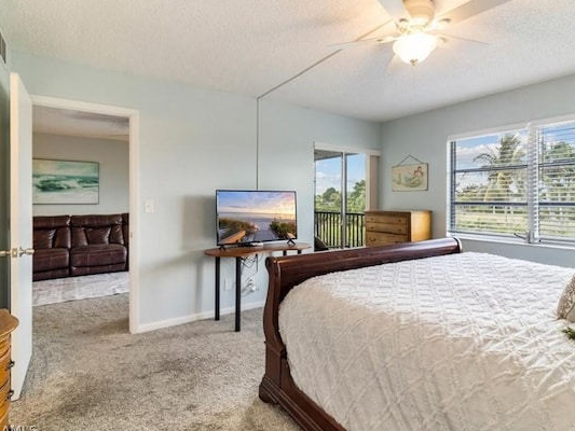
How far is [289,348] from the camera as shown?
1.90 meters

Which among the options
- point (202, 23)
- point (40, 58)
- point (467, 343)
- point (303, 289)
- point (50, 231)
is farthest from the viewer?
point (50, 231)

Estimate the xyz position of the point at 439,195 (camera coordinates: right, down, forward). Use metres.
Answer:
(1.94, -0.25, 4.33)

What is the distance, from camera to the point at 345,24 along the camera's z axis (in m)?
2.27

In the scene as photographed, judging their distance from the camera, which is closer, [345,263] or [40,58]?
[345,263]

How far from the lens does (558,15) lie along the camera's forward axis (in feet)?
6.82

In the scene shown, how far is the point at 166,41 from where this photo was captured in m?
2.60

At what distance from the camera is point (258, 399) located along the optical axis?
7.16 feet

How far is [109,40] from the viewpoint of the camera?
2607 mm

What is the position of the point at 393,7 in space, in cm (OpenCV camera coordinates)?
(54, -107, 174)

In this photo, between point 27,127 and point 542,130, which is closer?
point 27,127

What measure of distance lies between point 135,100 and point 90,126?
9.73 feet

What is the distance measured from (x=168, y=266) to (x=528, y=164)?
12.6 ft

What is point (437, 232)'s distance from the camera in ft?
14.3

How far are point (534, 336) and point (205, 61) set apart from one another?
9.60 ft

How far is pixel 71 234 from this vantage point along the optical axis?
602cm

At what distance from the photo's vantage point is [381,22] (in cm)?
223

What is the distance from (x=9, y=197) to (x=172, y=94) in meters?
1.64

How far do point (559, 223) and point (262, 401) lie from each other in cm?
324

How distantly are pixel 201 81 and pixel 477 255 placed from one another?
2.95 metres

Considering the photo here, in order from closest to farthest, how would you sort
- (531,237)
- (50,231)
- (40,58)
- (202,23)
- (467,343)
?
(467,343) < (202,23) < (40,58) < (531,237) < (50,231)

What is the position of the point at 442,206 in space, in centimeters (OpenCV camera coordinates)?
(196, -12, 429)

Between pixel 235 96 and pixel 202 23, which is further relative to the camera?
pixel 235 96
